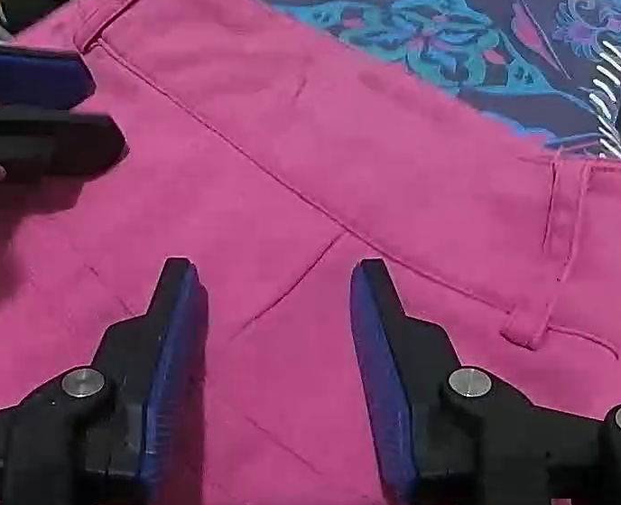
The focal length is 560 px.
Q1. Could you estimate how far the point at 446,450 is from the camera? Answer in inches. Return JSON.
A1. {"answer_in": 2.8}

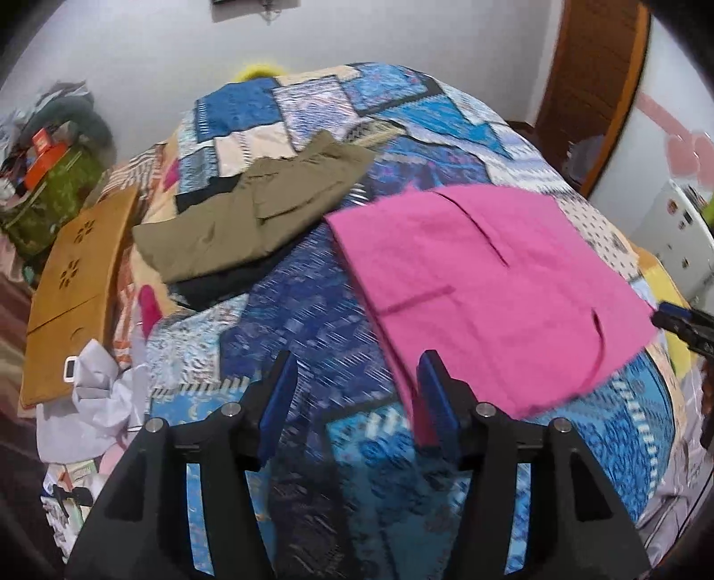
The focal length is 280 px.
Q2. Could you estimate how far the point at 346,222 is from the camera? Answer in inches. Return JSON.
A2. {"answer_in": 8.1}

